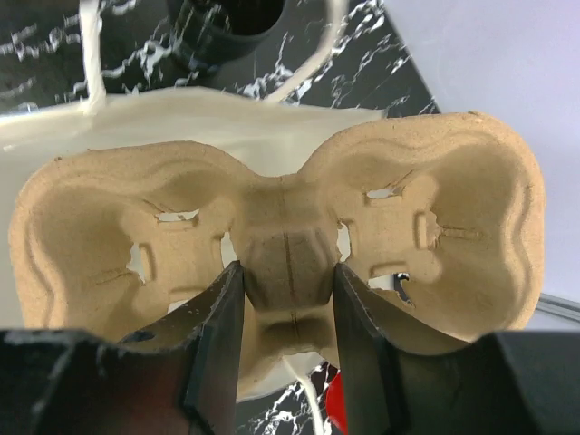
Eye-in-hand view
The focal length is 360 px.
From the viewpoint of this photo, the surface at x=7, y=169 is 0.33 m away.
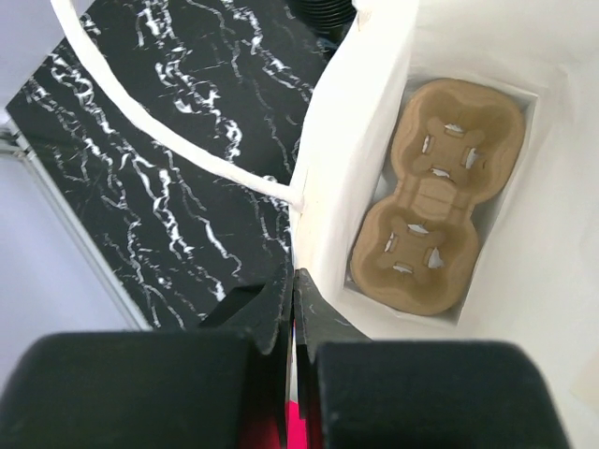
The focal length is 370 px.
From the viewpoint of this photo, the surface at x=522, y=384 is 0.03 m away.
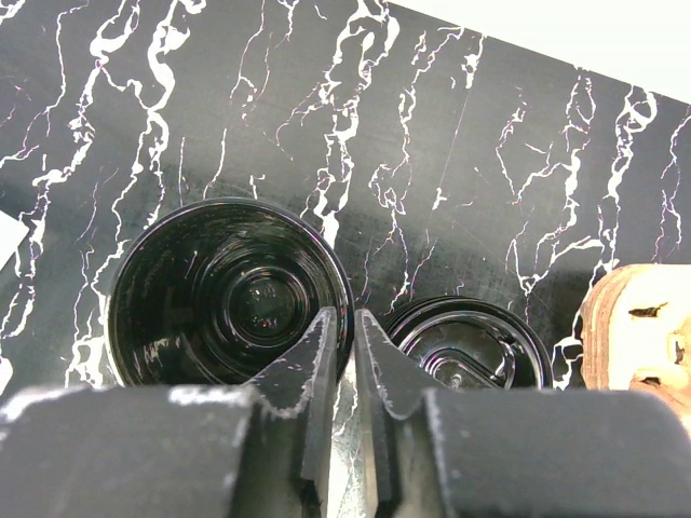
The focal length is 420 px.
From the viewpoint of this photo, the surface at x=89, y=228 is 0.29 m away.
